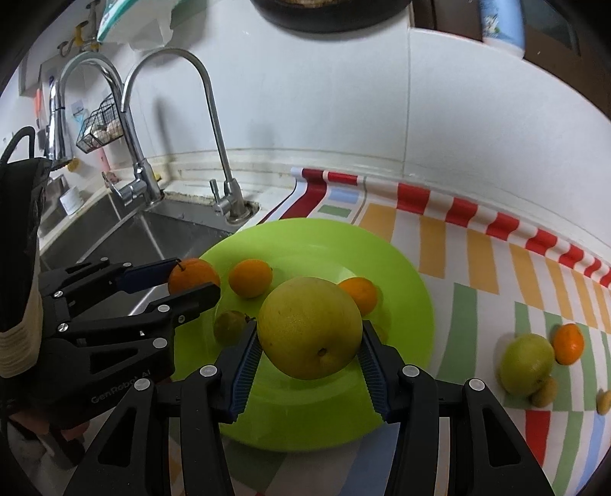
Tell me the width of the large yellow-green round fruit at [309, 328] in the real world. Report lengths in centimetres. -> 4.5 cm wide.
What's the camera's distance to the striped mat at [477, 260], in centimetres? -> I'd say 21.9 cm.
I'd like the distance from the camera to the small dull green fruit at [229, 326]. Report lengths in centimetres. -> Estimated at 15.3 cm.
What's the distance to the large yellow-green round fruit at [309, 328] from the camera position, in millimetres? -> About 88 mm.
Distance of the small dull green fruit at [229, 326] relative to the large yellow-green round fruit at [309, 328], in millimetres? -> I'd say 88 mm.
